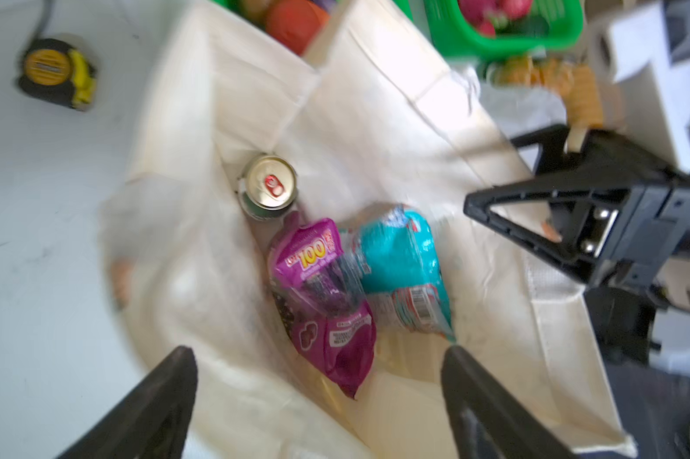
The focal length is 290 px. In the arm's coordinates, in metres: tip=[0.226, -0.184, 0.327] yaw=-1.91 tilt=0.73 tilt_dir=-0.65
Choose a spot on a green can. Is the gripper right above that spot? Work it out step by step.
Green can: pixel (269, 181)
Going straight down, the gripper lands at: (255, 290)
Gap right in the image: about 0.003 m
Gap up in the image: about 0.110 m
Image right, in the arm's axes = (cos(yaw), sin(yaw)) = (cos(-1.91), sin(-1.91)) = (-0.333, -0.943)
Image up, in the arm's axes = (-sin(yaw), cos(yaw)) = (0.943, -0.333)
Move = gap right * image right + gap up * image up = 0.003 * (-0.333, -0.943) + 0.110 * (0.943, -0.333) = (0.103, -0.039) m
Target = tip + move = (0.226, -0.184) + (0.103, -0.039) = (0.329, -0.223) m
Length of the move = sqrt(0.103^2 + (-0.039)^2) = 0.110 m
Lined up (within 0.02 m)? 0.110 >= 0.02, so no
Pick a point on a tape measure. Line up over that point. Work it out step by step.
Tape measure: pixel (55, 72)
Going straight down, the gripper lands at: (255, 290)
Gap right in the image: about -0.243 m
Gap up in the image: about 0.241 m
Image right, in the arm's axes = (cos(yaw), sin(yaw)) = (cos(-1.91), sin(-1.91)) = (-0.333, -0.943)
Image up, in the arm's axes = (-sin(yaw), cos(yaw)) = (0.943, -0.333)
Move = gap right * image right + gap up * image up = -0.243 * (-0.333, -0.943) + 0.241 * (0.943, -0.333) = (0.308, 0.149) m
Target = tip + move = (0.226, -0.184) + (0.308, 0.149) = (0.534, -0.035) m
Length of the move = sqrt(0.308^2 + 0.149^2) = 0.342 m
Already lined up (within 0.02 m)? 0.342 >= 0.02, so no
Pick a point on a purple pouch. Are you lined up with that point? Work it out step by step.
Purple pouch: pixel (324, 297)
Going straight down, the gripper lands at: (255, 290)
Gap right in the image: about 0.062 m
Gap up in the image: about -0.001 m
Image right, in the arm's axes = (cos(yaw), sin(yaw)) = (cos(-1.91), sin(-1.91)) = (-0.333, -0.943)
Image up, in the arm's axes = (-sin(yaw), cos(yaw)) = (0.943, -0.333)
Move = gap right * image right + gap up * image up = 0.062 * (-0.333, -0.943) + (-0.001) * (0.943, -0.333) = (-0.022, -0.058) m
Target = tip + move = (0.226, -0.184) + (-0.022, -0.058) = (0.204, -0.242) m
Length of the move = sqrt((-0.022)^2 + (-0.058)^2) = 0.062 m
Lined up (within 0.02 m)? 0.062 >= 0.02, so no
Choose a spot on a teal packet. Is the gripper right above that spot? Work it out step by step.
Teal packet: pixel (402, 270)
Going straight down, the gripper lands at: (255, 290)
Gap right in the image: about 0.136 m
Gap up in the image: about 0.025 m
Image right, in the arm's axes = (cos(yaw), sin(yaw)) = (cos(-1.91), sin(-1.91)) = (-0.333, -0.943)
Image up, in the arm's axes = (-sin(yaw), cos(yaw)) = (0.943, -0.333)
Move = gap right * image right + gap up * image up = 0.136 * (-0.333, -0.943) + 0.025 * (0.943, -0.333) = (-0.022, -0.137) m
Target = tip + move = (0.226, -0.184) + (-0.022, -0.137) = (0.204, -0.321) m
Length of the move = sqrt((-0.022)^2 + (-0.137)^2) = 0.139 m
Lined up (within 0.02 m)? 0.139 >= 0.02, so no
